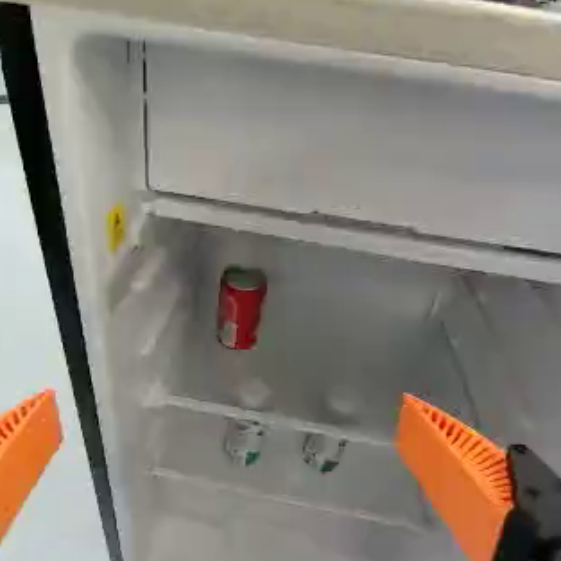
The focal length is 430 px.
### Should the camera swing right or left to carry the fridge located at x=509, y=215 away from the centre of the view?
Left

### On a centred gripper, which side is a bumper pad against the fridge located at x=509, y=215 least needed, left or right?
Left

